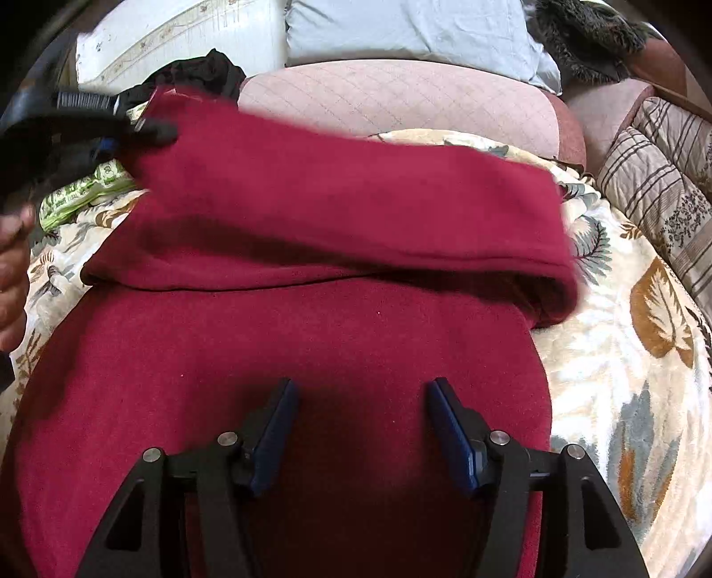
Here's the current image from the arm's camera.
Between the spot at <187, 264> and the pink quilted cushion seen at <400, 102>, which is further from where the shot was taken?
The pink quilted cushion seen at <400, 102>
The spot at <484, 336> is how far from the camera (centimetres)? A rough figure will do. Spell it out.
Twelve centimetres
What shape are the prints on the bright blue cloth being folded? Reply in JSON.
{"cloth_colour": "dark red", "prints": null, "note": "The cloth being folded is plain dark red, not bright blue, and has no visible prints."}
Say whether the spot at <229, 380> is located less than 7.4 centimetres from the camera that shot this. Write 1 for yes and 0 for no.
0
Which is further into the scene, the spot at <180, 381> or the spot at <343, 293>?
The spot at <343, 293>
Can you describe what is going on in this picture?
A dark red piece of cloth is being folded over on a patterned, cushioned surface, with one black gripper pulling at its upper left and part of a hand visible at the left edge. Two black jaws with bluish pads reach in from the bottom of the view. Pillows, cushions and a dark fuzzy item sit in the background.
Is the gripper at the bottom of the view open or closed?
It is open, with a wide gap between its two jaws.
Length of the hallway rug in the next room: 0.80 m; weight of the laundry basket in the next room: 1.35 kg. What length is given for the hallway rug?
The hallway rug's length is given as 0.80 m.
